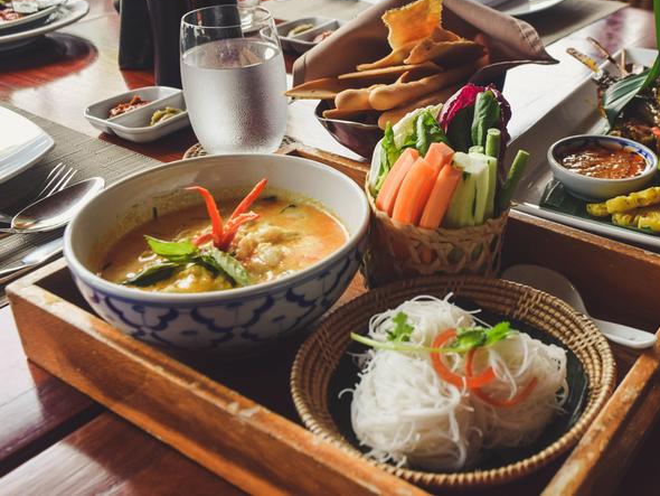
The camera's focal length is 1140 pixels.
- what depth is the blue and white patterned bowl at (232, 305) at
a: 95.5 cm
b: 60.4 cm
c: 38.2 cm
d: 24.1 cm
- b
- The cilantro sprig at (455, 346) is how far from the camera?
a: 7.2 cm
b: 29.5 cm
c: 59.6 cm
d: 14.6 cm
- c
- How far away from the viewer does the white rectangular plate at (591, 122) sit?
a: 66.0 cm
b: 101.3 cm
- b
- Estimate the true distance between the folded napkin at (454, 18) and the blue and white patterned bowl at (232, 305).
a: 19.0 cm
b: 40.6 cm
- b
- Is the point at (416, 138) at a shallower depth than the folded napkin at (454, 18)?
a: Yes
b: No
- a
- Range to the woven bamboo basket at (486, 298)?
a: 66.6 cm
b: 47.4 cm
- a
